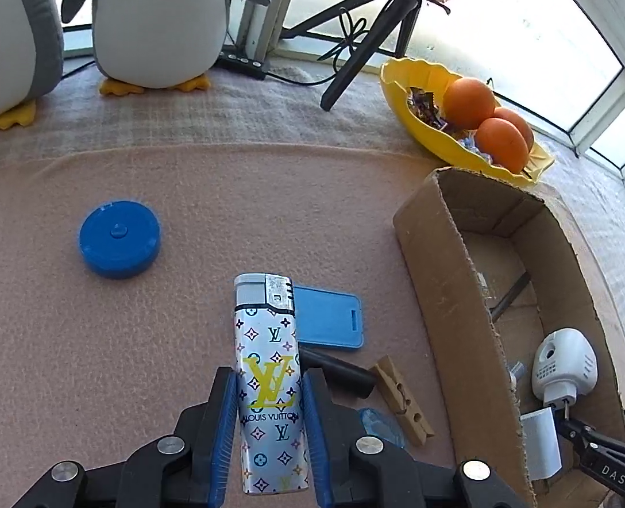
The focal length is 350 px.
Determine whether the flat blue tag at (329, 318) is positioned farther from the camera than the patterned lighter at (270, 381). -> Yes
Does the camera see the black tube at (339, 368) from a shorter distance than the cardboard box at (444, 272)? -> Yes
How far apart, point to point, are the black tube at (339, 368) and the point at (543, 304)? -> About 23.7 cm.
Find the distance between the blue round lid at (120, 238) and the camera. -> Estimated at 17.8 cm.
Judging from the image, how far is the patterned lighter at (270, 381) from the wooden clothespin at (404, 399)? -> Close to 11.1 cm.
Work out how much farther the point at (280, 204) lies from the camera than the wooden clothespin at (404, 399) does. -> 6.0 cm more distance.
